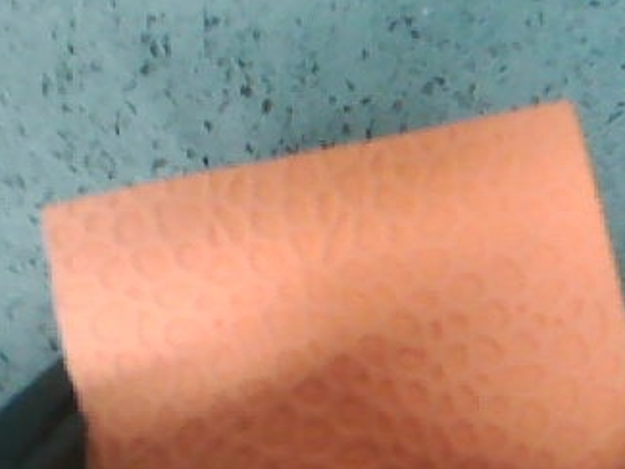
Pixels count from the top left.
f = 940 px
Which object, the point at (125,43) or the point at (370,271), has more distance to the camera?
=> point at (125,43)
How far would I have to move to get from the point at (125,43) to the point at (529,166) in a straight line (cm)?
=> 11.4
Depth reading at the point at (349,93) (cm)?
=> 18.8
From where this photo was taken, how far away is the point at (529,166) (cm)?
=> 10.1
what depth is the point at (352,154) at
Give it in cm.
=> 10.0
